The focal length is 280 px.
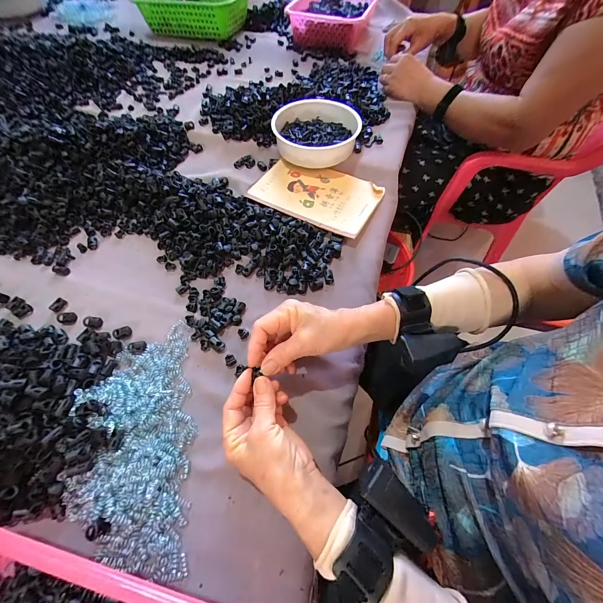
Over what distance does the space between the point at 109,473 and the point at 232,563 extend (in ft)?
0.49

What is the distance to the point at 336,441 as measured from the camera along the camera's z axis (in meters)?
0.30

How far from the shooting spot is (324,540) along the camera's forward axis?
21.0 centimetres

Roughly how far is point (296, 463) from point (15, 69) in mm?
908

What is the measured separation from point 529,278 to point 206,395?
384mm

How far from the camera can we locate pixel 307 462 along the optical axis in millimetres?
246

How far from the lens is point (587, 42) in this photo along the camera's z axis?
428 mm

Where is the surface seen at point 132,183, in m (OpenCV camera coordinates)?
(-0.284, -0.198, 0.465)

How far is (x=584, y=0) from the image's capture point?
422mm

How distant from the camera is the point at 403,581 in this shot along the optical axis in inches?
8.03

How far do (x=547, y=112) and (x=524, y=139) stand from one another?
5.2cm

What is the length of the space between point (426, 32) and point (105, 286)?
2.939ft

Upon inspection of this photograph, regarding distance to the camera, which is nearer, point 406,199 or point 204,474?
point 204,474

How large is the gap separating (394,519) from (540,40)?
29.85 inches

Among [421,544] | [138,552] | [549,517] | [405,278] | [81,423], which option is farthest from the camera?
[405,278]

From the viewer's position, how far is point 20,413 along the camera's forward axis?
0.912 ft

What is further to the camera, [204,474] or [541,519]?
[204,474]

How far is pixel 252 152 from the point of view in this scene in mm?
548

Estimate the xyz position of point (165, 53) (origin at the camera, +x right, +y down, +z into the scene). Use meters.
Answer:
(-0.356, -0.651, 0.724)

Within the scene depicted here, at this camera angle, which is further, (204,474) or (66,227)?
(66,227)

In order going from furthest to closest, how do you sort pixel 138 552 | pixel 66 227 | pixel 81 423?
pixel 66 227 > pixel 81 423 > pixel 138 552

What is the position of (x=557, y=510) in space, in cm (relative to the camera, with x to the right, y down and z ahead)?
(15.7, 12.8, 16.9)

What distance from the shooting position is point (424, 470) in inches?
11.91
